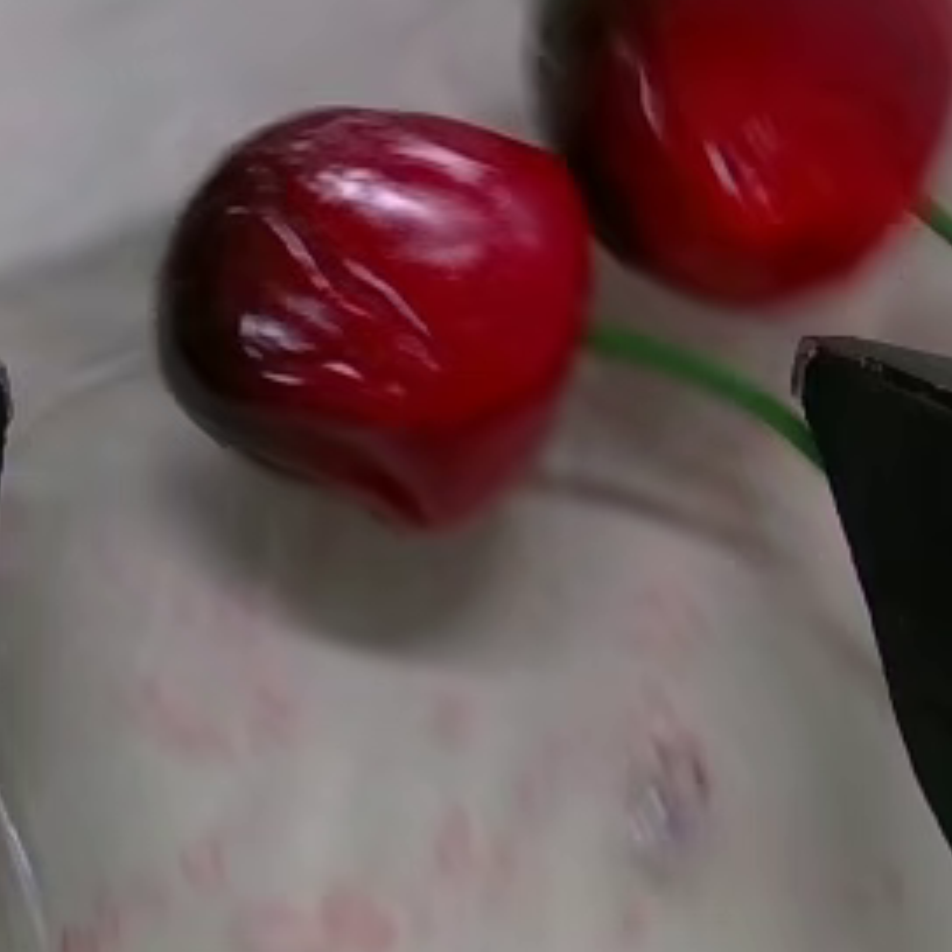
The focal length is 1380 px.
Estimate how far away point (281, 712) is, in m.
0.117
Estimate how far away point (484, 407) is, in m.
0.099
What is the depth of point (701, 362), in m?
0.122
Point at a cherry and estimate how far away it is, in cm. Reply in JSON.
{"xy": [376, 271], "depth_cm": 9.7}
